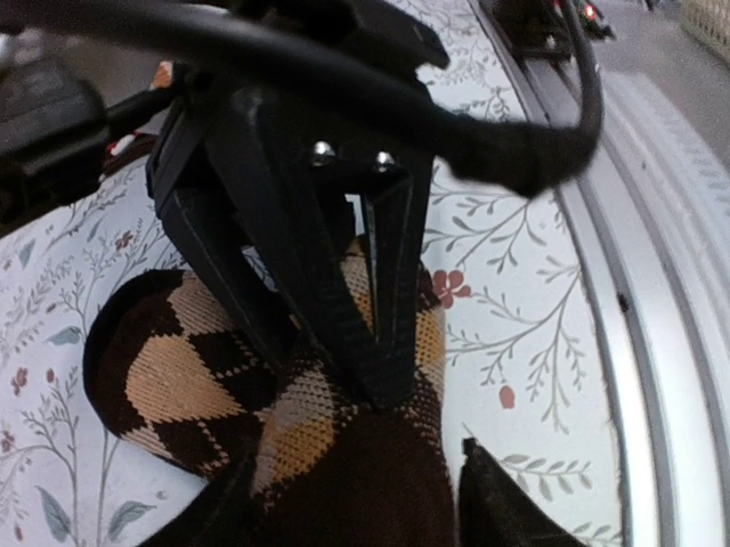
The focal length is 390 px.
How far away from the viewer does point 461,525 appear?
0.280 feet

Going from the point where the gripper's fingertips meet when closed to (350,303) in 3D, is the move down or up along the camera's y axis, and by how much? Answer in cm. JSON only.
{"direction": "up", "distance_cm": 4.4}

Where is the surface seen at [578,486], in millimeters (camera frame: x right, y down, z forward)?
(68, 68, 95)

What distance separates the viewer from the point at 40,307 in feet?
0.595

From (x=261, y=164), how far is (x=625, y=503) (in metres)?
0.141

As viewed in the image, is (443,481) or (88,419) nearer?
(443,481)

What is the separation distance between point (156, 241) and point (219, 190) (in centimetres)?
11.6

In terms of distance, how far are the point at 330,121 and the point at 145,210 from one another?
18.1cm

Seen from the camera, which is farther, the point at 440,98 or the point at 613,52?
the point at 613,52

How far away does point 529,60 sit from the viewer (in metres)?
0.268

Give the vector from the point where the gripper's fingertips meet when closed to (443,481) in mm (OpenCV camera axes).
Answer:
(19, -1, -12)

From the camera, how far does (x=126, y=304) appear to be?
0.135m

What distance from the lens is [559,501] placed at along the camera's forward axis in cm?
9.4

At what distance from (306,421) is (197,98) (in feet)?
0.276

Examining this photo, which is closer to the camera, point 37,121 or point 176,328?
point 37,121

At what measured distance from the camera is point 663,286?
130mm

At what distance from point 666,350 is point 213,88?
6.77 inches

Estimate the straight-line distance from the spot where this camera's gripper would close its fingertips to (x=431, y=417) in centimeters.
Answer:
2.2

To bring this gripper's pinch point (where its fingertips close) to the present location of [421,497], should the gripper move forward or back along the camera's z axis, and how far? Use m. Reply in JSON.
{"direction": "back", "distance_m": 0.020}

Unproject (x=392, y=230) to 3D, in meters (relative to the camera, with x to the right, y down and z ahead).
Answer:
(0.009, -0.010, 0.105)

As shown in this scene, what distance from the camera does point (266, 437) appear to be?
0.272 ft

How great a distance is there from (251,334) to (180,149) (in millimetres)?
55

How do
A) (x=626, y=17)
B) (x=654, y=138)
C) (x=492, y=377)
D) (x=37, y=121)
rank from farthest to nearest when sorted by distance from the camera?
(x=626, y=17), (x=654, y=138), (x=492, y=377), (x=37, y=121)

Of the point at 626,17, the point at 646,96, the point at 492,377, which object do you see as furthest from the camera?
the point at 626,17

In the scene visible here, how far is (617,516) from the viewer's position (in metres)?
0.086

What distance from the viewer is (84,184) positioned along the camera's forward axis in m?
0.076

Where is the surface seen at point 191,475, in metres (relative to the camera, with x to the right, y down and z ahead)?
(-0.061, 0.074, 0.116)
